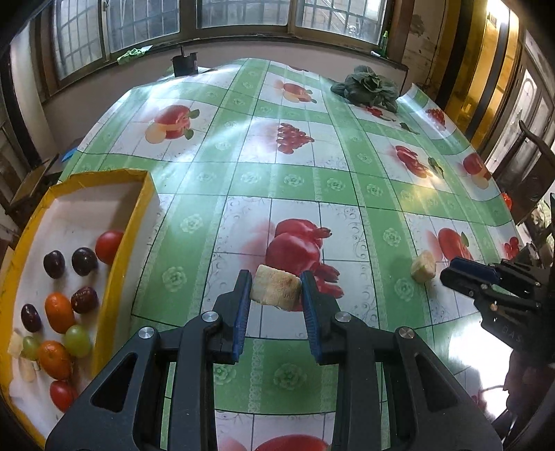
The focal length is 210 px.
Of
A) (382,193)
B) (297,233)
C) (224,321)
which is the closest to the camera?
(224,321)

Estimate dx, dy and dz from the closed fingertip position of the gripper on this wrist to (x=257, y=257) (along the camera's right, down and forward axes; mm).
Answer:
(-15, -9, 49)

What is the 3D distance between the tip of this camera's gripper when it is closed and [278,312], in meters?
0.037

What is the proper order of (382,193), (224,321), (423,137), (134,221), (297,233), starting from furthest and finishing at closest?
(423,137) → (382,193) → (297,233) → (134,221) → (224,321)

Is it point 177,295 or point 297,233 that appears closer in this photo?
point 177,295

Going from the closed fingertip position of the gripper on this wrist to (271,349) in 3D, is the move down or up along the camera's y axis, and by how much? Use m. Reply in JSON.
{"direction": "down", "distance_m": 0.052}

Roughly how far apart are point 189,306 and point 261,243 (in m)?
0.082

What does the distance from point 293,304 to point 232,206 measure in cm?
13.4

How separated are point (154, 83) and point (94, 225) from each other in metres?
0.336

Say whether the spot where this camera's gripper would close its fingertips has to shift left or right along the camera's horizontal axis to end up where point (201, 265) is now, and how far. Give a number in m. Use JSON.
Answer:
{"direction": "left", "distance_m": 0.062}

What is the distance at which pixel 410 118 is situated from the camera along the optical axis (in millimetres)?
445

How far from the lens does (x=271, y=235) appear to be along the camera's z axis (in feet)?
0.637

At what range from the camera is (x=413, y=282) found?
17.2 cm

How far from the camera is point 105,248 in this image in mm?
141

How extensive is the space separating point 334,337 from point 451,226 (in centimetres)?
27.2

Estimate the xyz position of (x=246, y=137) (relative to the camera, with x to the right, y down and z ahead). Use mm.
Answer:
(-42, -130, 292)

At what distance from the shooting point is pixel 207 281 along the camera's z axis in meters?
0.163

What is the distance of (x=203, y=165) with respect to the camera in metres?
0.251

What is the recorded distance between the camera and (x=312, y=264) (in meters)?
0.179

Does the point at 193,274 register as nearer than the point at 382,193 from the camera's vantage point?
Yes

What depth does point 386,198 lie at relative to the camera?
0.238m

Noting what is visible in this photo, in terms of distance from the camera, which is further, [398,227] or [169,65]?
[169,65]

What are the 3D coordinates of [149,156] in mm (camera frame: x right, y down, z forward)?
(-172, -96, 247)

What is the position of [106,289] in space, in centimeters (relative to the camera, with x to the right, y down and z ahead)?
(-11.0, 4.1, 10.3)

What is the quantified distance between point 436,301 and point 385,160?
22.1 centimetres

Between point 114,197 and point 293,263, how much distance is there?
8.18 inches

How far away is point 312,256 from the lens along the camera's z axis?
18.4cm
